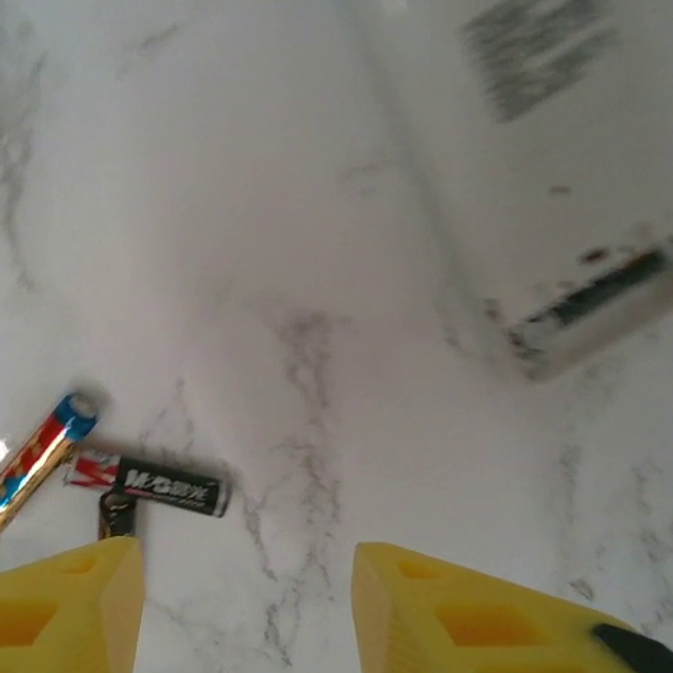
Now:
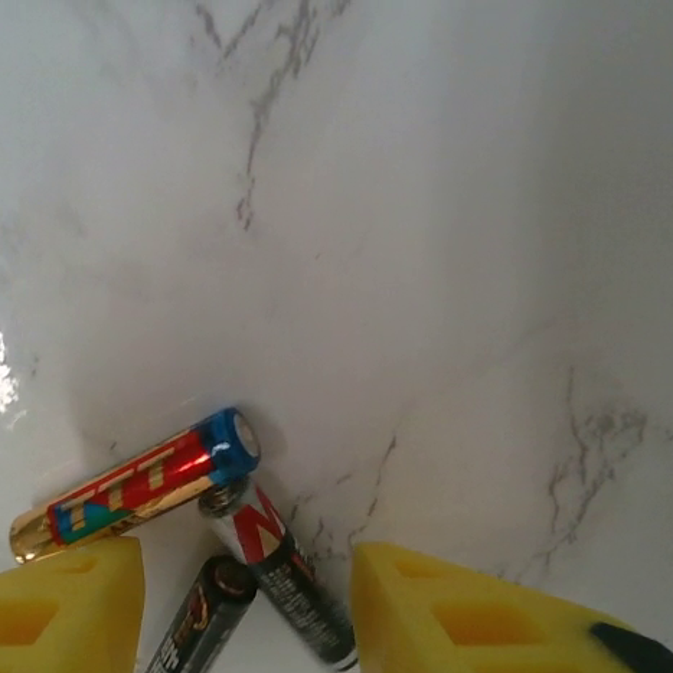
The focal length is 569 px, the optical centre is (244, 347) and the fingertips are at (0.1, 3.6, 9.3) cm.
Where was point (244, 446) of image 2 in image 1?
[82, 414]
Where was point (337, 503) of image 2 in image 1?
[166, 431]
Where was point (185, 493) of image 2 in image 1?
[55, 456]
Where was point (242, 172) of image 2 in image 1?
[14, 259]
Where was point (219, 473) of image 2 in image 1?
[72, 434]
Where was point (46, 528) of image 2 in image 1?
out of view
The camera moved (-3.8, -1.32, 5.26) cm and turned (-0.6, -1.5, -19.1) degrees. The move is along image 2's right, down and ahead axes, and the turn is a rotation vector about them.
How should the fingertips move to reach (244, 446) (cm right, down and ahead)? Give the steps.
In image 1: (82, 414)
Lens distortion: small
Corrected for the turn = (82, 414) rotated by (0.6, 1.5, 19.1) degrees = (86, 354)
Parallax in x = 86 - 244 = -158 px
Pixels from centre = 86 - 244 = -158 px
Depth = (focal length * move right - pixels from centre * move ahead) / parallax = (569 * (-3.8) - (-158) * 5.26) / (-158) = (-2162.2 - (-831.08)) / (-158) = -1331.12 / (-158) = 8.4 cm
Right of the camera = (x - centre x) * depth / focal length = (244 - 244) * 8.4 / 569 = 0.0 cm
Down from the camera = (y - centre y) * depth / focal length = (446 - 347) * 8.4 / 569 = 1.5 cm
Offset = (right, down, depth) - fingertips = (0.0, 1.5, 8.4) - (0.1, 3.6, 9.3) = (-0.1, -2.1, -0.9) cm
Would the fingertips close on that exact spot? no
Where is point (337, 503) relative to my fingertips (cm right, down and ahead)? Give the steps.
In image 1: (166, 431)
Lens distortion: small
Corrected for the turn = (166, 431) rotated by (0.6, 1.5, 19.1) degrees = (159, 397)
Parallax in x = 159 - 337 = -178 px
Pixels from centre = 159 - 244 = -85 px
Depth = (focal length * move right - pixels from centre * move ahead) / parallax = (569 * (-3.8) - (-85) * 5.26) / (-178) = (-2162.2 - (-447.1)) / (-178) = -1715.1 / (-178) = 9.6 cm
Right of the camera = (x - centre x) * depth / focal length = (337 - 244) * 9.6 / 569 = 1.6 cm
Down from the camera = (y - centre y) * depth / focal length = (503 - 347) * 9.6 / 569 = 2.6 cm
Offset = (right, down, depth) - fingertips = (1.6, 2.6, 9.6) - (0.1, 3.6, 9.3) = (1.5, -1.0, 0.3) cm
Would the fingertips close on that exact spot? maybe
